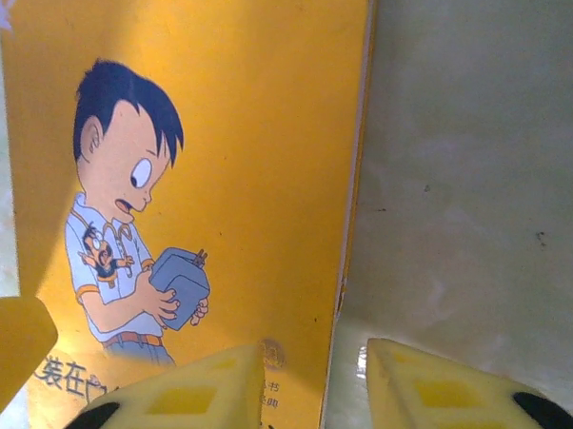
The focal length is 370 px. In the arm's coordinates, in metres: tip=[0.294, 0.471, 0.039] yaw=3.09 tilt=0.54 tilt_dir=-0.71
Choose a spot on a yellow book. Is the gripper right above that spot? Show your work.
Yellow book: at (185, 117)
Going straight down, the gripper lands at: (329, 341)
Gap right in the picture ≈ -0.042 m
Gap up in the picture ≈ 0.063 m
Picture right, in the arm's axes = (cos(yaw), sin(yaw)) = (cos(3.09), sin(3.09)) = (-0.999, 0.052)
Picture up, in the arm's axes = (-sin(yaw), cos(yaw)) = (-0.052, -0.999)
Move = gap right × picture right + gap up × picture up = -0.042 × (-0.999, 0.052) + 0.063 × (-0.052, -0.999) = (0.039, -0.065) m
New position = tip + move = (0.294, 0.471) + (0.039, -0.065) = (0.333, 0.406) m
Length of the move = √(0.039² + (-0.065)²) = 0.076 m
Lined up (within 0.02 m)? 0.076 ≥ 0.02, so no
